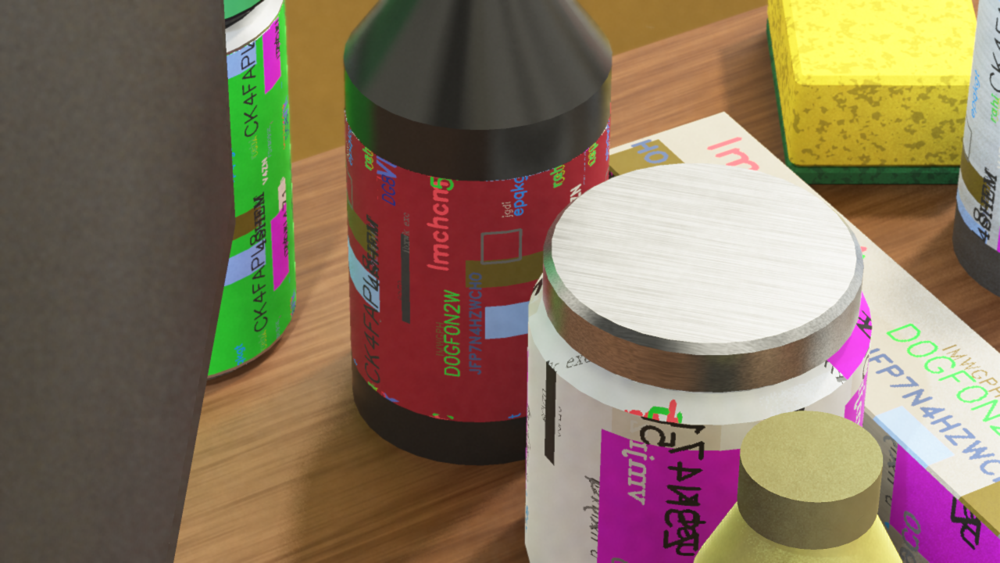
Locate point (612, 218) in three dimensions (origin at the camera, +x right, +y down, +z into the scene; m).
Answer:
(0.027, -0.015, 0.765)

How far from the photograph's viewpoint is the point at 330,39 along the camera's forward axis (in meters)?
2.754

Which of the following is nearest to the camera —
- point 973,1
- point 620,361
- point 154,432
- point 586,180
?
point 154,432

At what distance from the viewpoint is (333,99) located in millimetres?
2678

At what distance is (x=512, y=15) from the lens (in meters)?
0.776

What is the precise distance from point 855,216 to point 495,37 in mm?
195

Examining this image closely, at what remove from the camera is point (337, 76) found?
2.707 m

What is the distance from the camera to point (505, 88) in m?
0.776

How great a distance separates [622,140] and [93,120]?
0.465 metres

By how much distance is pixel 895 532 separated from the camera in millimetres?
806

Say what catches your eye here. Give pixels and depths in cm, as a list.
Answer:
- jar (679,353): 72.6 cm

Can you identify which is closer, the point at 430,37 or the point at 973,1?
the point at 430,37

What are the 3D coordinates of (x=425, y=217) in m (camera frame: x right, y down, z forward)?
(-0.019, -0.016, 0.795)

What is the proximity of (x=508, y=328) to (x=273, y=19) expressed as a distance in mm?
101

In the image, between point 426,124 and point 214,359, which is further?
point 214,359

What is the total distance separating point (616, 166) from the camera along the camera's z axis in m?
0.888

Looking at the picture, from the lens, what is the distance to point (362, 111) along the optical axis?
791mm

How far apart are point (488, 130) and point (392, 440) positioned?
109 millimetres
